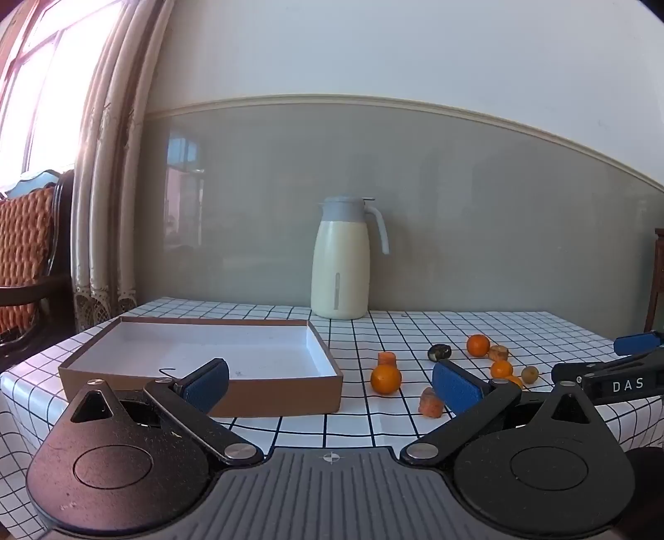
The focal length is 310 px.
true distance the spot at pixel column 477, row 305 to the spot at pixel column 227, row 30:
113.8 cm
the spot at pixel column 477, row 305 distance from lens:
79.7 cm
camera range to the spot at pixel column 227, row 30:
68.4 cm
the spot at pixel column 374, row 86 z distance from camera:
71.5 cm
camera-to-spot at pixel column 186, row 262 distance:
78.4 cm
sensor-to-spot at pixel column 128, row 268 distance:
72.0 cm
